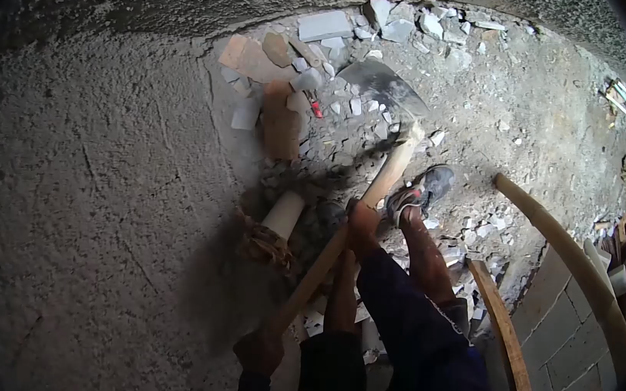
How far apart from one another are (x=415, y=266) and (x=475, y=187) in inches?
14.26

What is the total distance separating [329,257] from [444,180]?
48.5cm

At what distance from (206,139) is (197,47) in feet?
0.91

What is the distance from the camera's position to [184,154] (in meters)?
0.49

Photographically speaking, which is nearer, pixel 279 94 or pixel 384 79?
pixel 384 79

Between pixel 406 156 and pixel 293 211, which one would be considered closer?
pixel 406 156

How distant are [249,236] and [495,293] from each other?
894mm

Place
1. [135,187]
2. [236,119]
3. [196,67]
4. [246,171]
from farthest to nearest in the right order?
[246,171]
[236,119]
[196,67]
[135,187]

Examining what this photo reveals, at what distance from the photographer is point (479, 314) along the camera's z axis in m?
0.99

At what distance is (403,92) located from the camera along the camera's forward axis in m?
0.51

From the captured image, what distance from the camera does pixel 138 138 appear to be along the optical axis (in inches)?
13.66

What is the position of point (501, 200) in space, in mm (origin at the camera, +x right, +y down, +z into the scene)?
(710, 13, 684)

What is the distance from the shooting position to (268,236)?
559 mm

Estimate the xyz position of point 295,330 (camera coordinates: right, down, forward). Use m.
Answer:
(-0.088, 0.734, 1.137)

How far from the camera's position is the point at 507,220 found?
71.0 cm

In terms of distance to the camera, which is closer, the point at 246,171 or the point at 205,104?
the point at 205,104

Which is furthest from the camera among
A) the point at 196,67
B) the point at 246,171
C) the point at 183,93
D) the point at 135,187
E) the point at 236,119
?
the point at 246,171

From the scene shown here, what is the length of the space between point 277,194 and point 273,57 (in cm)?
46.9

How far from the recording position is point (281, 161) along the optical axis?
32.29 inches

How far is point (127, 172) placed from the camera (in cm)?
32.1

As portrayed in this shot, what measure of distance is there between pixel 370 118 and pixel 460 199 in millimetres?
428

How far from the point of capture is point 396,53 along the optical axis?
21.54 inches

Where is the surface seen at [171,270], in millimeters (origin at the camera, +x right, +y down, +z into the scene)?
(-286, 152, 400)
